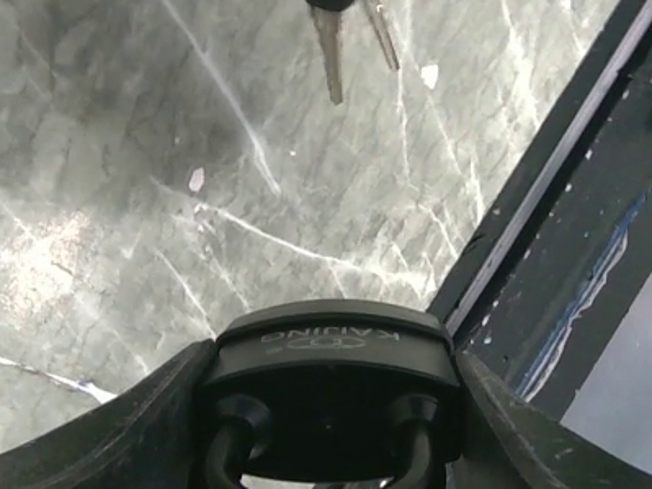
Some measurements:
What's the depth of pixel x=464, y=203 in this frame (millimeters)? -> The depth is 300 mm.
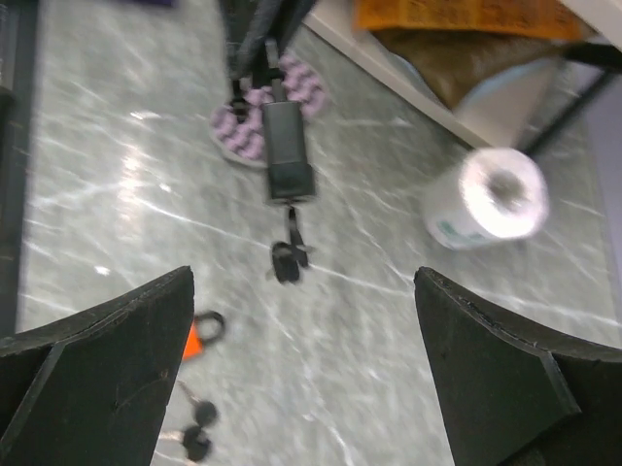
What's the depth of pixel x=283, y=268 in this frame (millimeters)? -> The depth is 206 mm.
